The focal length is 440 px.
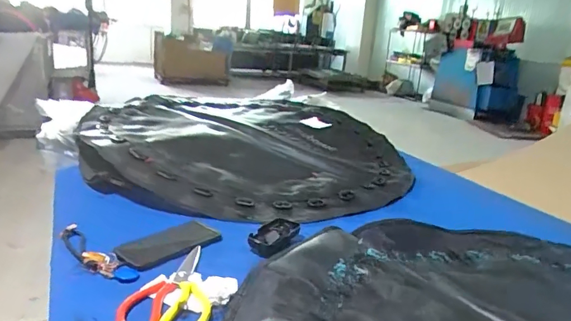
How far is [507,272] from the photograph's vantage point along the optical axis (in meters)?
0.72

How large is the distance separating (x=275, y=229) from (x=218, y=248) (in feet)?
0.34

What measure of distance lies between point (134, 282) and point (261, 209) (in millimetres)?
321

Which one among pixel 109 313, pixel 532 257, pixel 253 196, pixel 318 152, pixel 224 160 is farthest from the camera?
pixel 318 152

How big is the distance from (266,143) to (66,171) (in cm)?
50.9

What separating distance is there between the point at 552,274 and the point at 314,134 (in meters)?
0.79

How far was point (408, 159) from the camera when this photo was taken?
1419 mm

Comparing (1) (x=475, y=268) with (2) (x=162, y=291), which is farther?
(1) (x=475, y=268)

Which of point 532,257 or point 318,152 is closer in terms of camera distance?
point 532,257

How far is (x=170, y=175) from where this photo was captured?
93.3 cm

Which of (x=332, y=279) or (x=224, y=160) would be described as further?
(x=224, y=160)

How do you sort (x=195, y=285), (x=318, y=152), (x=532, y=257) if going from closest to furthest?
1. (x=195, y=285)
2. (x=532, y=257)
3. (x=318, y=152)

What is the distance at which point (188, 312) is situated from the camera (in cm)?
55.2

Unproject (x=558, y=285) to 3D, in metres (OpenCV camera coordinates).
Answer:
(0.436, 0.199, 0.697)

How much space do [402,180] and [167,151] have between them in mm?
600

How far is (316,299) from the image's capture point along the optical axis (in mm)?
581

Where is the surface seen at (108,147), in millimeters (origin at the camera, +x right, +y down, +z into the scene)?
(-381, -28, 936)

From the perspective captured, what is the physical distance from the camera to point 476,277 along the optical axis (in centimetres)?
70.0

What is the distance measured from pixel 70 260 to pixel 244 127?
731 millimetres

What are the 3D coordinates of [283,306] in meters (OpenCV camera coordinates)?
(-0.003, 0.190, 0.571)

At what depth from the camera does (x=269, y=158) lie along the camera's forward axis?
1.12 m

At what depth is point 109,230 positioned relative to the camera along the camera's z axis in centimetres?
99.6

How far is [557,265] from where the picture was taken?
73.5cm
